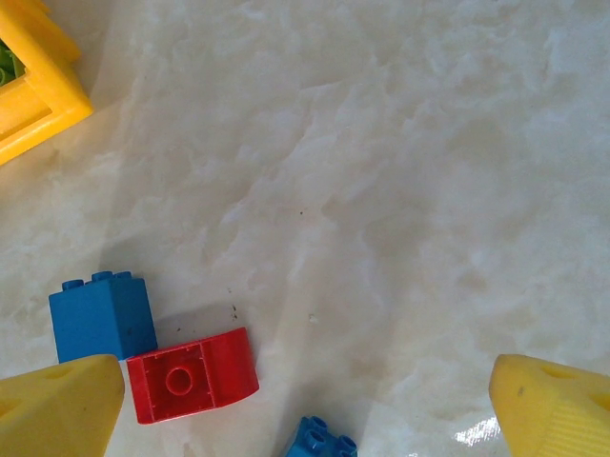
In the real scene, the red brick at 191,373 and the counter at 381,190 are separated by 130 mm, point to point.
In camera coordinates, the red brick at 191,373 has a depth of 174 mm.
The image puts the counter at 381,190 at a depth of 197 mm.
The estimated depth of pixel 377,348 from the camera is 187 mm.
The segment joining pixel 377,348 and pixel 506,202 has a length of 99 mm.
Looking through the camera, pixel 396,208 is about 195 mm away.
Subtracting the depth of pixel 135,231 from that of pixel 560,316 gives -30 mm.
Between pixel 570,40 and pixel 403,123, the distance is 97 mm.
